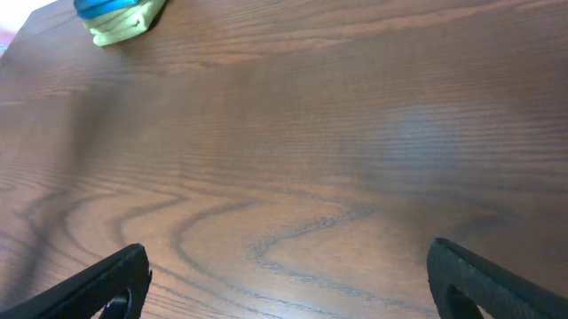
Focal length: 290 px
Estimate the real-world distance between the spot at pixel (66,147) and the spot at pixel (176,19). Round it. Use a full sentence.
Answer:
Taking depth into account, the spot at pixel (66,147) and the spot at pixel (176,19) are 11 in apart.
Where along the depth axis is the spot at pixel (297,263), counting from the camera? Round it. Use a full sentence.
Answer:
The distance between the lens and the spot at pixel (297,263) is 9 in.
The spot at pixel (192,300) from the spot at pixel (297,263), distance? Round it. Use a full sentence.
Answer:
The segment joining the spot at pixel (192,300) and the spot at pixel (297,263) has a length of 4 in.
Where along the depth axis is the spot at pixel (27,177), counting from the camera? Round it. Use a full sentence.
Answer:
In this image, the depth of the spot at pixel (27,177) is roughly 18 in.
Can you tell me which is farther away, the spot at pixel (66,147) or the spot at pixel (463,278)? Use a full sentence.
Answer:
From the camera's viewpoint, the farther of the spot at pixel (66,147) and the spot at pixel (463,278) is the spot at pixel (66,147).
